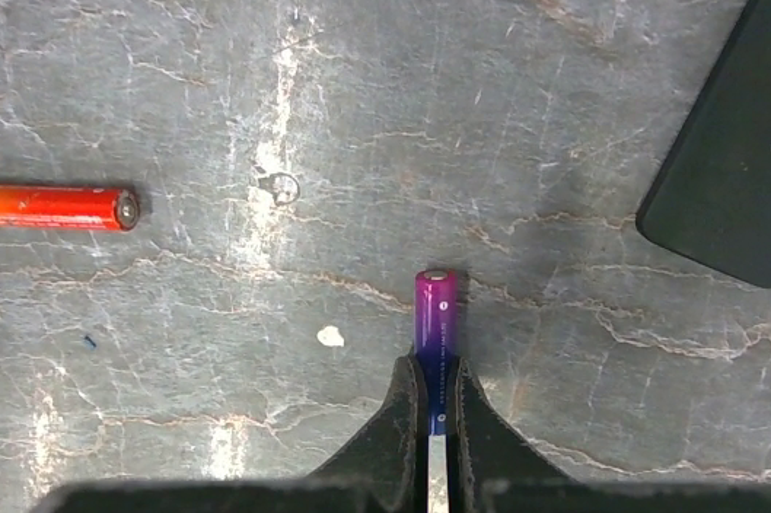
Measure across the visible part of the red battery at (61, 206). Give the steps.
Physical size ≈ 1.0 cm
Endpoints: (60, 228), (62, 185)
Apparent size = √((62 − 60)² + (228 − 185)²) = 43 px
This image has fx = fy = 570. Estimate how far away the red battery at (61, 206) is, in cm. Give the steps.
Distance from the camera = focal length × physical size ÷ apparent size = 570 × 1.0 ÷ 43 = 13.3 cm
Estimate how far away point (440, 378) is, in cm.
14.3
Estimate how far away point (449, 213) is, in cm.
13.9
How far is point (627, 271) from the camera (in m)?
0.140
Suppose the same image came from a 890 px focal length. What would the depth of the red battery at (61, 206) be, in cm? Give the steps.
Distance from the camera = focal length × physical size ÷ apparent size = 890 × 1.0 ÷ 43 = 20.7 cm
